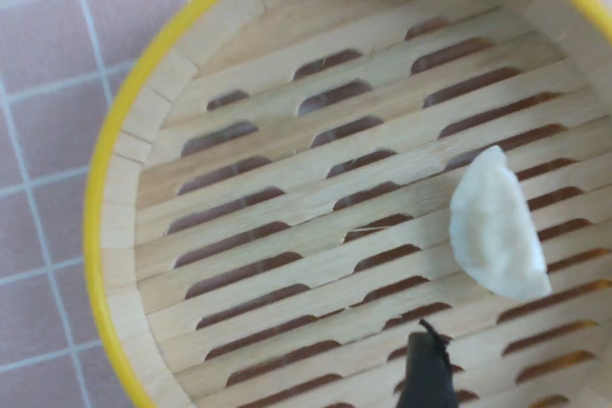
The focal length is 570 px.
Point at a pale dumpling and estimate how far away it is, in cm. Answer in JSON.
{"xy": [492, 228], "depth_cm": 21.7}
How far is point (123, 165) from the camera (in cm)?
22.2
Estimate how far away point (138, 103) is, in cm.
20.9
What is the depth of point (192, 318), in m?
0.238
